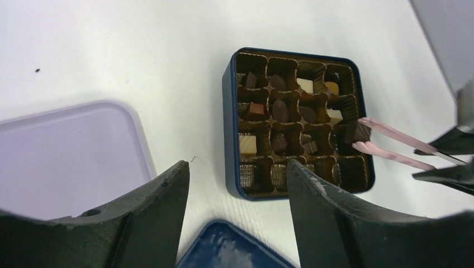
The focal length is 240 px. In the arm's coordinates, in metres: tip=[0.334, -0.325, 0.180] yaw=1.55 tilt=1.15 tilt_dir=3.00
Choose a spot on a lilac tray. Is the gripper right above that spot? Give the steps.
Lilac tray: at (74, 153)
Where the gripper would land: (203, 182)
Error right in the image ≈ -0.147 m
Error up in the image ≈ 0.029 m
Image right, in the arm's axes = (cos(yaw), sin(yaw)) = (cos(1.55), sin(1.55)) = (0.021, 1.000)
Image up, in the arm's axes = (-sin(yaw), cos(yaw)) = (-1.000, 0.021)
Move = error right × image right + error up × image up = -0.147 × (0.021, 1.000) + 0.029 × (-1.000, 0.021) = (-0.032, -0.146) m
New position = tip + move = (0.334, -0.325) + (-0.032, -0.146) = (0.302, -0.471) m
Length of the move = √((-0.032)² + (-0.146)²) = 0.149 m
Lined up (within 0.02 m)? 0.149 ≥ 0.02, so no
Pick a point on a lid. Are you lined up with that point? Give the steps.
Lid: at (224, 248)
Where the gripper would land: (203, 182)
Error right in the image ≈ 0.028 m
Error up in the image ≈ -0.079 m
Image right, in the arm's axes = (cos(yaw), sin(yaw)) = (cos(1.55), sin(1.55)) = (0.021, 1.000)
Image up, in the arm's axes = (-sin(yaw), cos(yaw)) = (-1.000, 0.021)
Move = error right × image right + error up × image up = 0.028 × (0.021, 1.000) + (-0.079) × (-1.000, 0.021) = (0.080, 0.026) m
New position = tip + move = (0.334, -0.325) + (0.080, 0.026) = (0.414, -0.299) m
Length of the move = √(0.080² + 0.026²) = 0.084 m
Lined up (within 0.02 m)? 0.084 ≥ 0.02, so no
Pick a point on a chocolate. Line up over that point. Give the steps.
Chocolate: at (280, 113)
Where the gripper would land: (203, 182)
Error right in the image ≈ 0.096 m
Error up in the image ≈ 0.090 m
Image right, in the arm's axes = (cos(yaw), sin(yaw)) = (cos(1.55), sin(1.55)) = (0.021, 1.000)
Image up, in the arm's axes = (-sin(yaw), cos(yaw)) = (-1.000, 0.021)
Move = error right × image right + error up × image up = 0.096 × (0.021, 1.000) + 0.090 × (-1.000, 0.021) = (-0.088, 0.098) m
New position = tip + move = (0.334, -0.325) + (-0.088, 0.098) = (0.246, -0.227) m
Length of the move = √((-0.088)² + 0.098²) = 0.132 m
Lined up already (within 0.02 m)? 0.132 ≥ 0.02, so no
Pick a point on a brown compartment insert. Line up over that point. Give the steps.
Brown compartment insert: at (351, 164)
Where the gripper would land: (203, 182)
Error right in the image ≈ 0.188 m
Error up in the image ≈ 0.022 m
Image right, in the arm's axes = (cos(yaw), sin(yaw)) = (cos(1.55), sin(1.55)) = (0.021, 1.000)
Image up, in the arm's axes = (-sin(yaw), cos(yaw)) = (-1.000, 0.021)
Move = error right × image right + error up × image up = 0.188 × (0.021, 1.000) + 0.022 × (-1.000, 0.021) = (-0.018, 0.188) m
New position = tip + move = (0.334, -0.325) + (-0.018, 0.188) = (0.316, -0.137) m
Length of the move = √((-0.018)² + 0.188²) = 0.189 m
Lined up already (within 0.02 m)? 0.189 ≥ 0.02, so no
